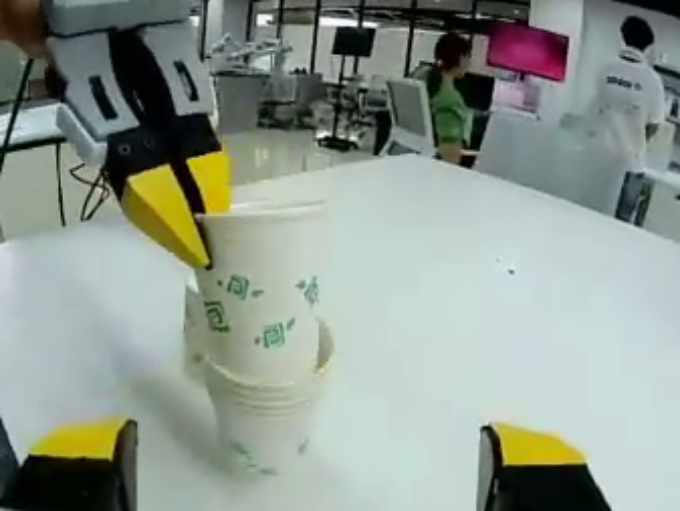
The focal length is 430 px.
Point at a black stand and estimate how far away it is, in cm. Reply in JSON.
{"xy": [331, 138], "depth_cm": 492.0}
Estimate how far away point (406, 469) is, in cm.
25.3
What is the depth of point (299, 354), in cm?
19.7
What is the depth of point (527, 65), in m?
2.55
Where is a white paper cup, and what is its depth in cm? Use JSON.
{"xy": [269, 249], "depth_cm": 17.5}
